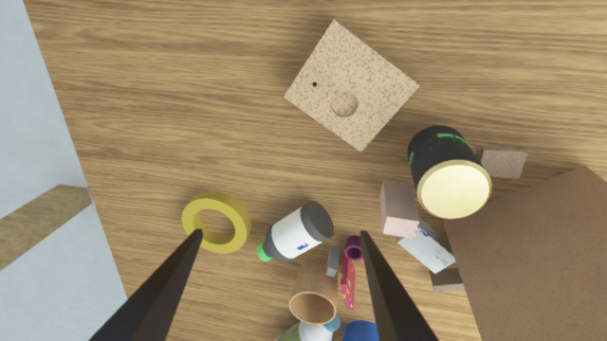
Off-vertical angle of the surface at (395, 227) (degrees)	90
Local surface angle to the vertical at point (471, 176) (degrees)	90
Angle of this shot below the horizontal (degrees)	60
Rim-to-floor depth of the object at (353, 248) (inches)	1
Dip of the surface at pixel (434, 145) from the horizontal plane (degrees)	90
